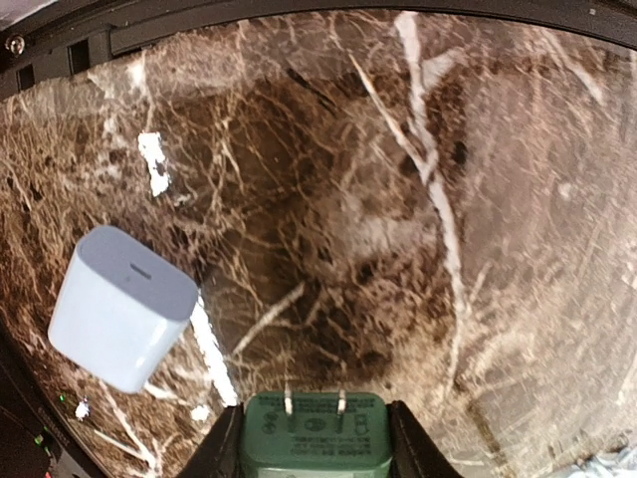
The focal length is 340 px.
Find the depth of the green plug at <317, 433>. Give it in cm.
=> It's roughly 8.1 cm from the lens.
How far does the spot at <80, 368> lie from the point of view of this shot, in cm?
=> The spot at <80, 368> sits about 12.8 cm away.
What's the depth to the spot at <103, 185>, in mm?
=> About 100 mm.
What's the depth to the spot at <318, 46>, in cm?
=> I'd estimate 9.0 cm.
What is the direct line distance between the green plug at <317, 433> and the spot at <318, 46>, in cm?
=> My estimate is 10.9 cm.
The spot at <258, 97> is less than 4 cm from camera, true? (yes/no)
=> no
